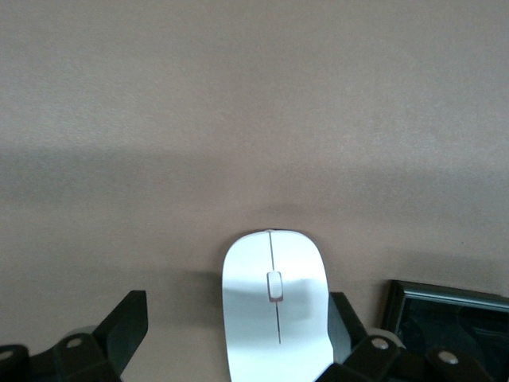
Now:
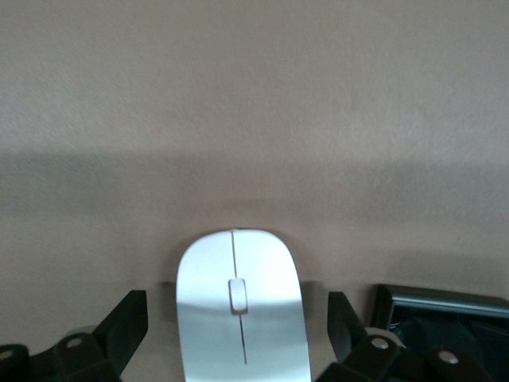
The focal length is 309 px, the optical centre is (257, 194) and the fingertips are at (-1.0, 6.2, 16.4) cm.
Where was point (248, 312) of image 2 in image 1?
[283, 300]
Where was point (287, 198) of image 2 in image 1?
[315, 204]
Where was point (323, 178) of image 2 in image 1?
[347, 187]
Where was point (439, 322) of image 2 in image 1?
[444, 314]
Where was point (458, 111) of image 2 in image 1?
[465, 132]
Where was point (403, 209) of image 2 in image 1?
[415, 216]
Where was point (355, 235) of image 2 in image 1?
[372, 237]
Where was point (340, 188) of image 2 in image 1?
[361, 196]
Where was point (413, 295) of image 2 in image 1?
[422, 290]
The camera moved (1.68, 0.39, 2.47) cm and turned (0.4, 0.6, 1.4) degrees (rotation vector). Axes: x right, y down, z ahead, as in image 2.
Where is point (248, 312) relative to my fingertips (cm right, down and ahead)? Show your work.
Match in image 1: (283, 300)
Lens distortion: small
Without the rotation = (283, 300) rotated by (-0.4, -0.6, -1.4) degrees = (282, 302)
Parallax in x = 282 - 248 = 34 px
Pixels from centre = 282 - 257 = 25 px
Depth = (focal length * move right - pixels from centre * move ahead) / parallax = (309 * 1.68 - 25 * 2.47) / 34 = (519.12 - 61.75) / 34 = 457.37 / 34 = 13.5 cm
Right of the camera = (x - centre x) * depth / focal length = (248 - 257) * 13.5 / 309 = -0.4 cm
Down from the camera = (y - centre y) * depth / focal length = (312 - 194) * 13.5 / 309 = 5.2 cm
Offset = (right, down, depth) - fingertips = (-0.4, 5.2, 13.5) - (-1.0, 6.2, 16.4) = (0.6, -1.0, -2.9) cm
Between the fingers? maybe
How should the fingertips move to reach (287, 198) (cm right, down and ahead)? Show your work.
Match in image 1: (315, 204)
Lens distortion: small
Without the rotation = (315, 204) rotated by (-0.4, -0.6, -1.4) degrees = (312, 205)
Parallax in x = 312 - 287 = 25 px
Pixels from centre = 312 - 257 = 55 px
Depth = (focal length * move right - pixels from centre * move ahead) / parallax = (309 * 1.68 - 55 * 2.47) / 25 = (519.12 - 135.85) / 25 = 383.27 / 25 = 15.3 cm
Right of the camera = (x - centre x) * depth / focal length = (287 - 257) * 15.3 / 309 = 1.5 cm
Down from the camera = (y - centre y) * depth / focal length = (198 - 194) * 15.3 / 309 = 0.2 cm
Offset = (right, down, depth) - fingertips = (1.5, 0.2, 15.3) - (-1.0, 6.2, 16.4) = (2.5, -6.0, -1.1) cm
Between the fingers? no
